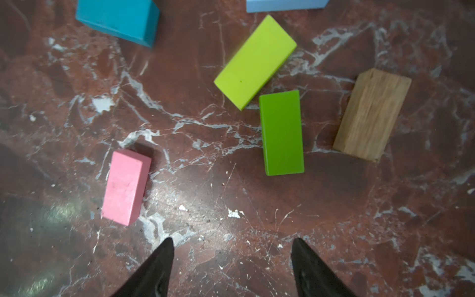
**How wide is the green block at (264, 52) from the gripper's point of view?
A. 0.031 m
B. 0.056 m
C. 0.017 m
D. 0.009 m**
A. 0.031 m

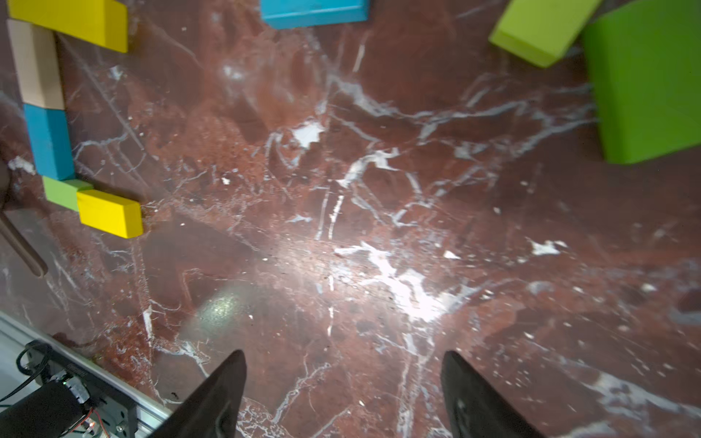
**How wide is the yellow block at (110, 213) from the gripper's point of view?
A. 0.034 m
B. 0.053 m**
A. 0.034 m

